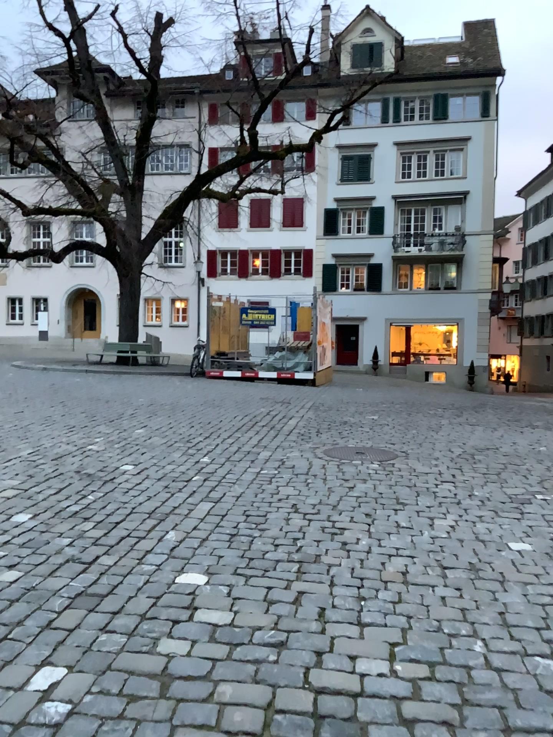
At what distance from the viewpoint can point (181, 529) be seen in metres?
3.99

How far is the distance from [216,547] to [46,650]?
4.35 feet

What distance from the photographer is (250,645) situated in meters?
2.57

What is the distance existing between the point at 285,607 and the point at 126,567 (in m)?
0.97

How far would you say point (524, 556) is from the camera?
369 centimetres

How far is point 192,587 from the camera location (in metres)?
3.12

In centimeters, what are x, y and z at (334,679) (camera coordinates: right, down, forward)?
(23, 123, 235)

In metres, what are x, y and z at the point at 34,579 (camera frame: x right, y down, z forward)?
(-1.25, 1.13, 3.18)

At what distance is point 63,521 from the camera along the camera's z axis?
13.3 feet

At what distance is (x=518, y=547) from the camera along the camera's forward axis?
150 inches

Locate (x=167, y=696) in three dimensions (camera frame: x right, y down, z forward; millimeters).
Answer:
(-390, 1212, 2209)

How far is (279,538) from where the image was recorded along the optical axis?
12.7 ft

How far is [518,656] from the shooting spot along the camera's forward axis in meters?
2.56

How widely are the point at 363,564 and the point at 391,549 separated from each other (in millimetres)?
316

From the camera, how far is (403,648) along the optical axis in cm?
260
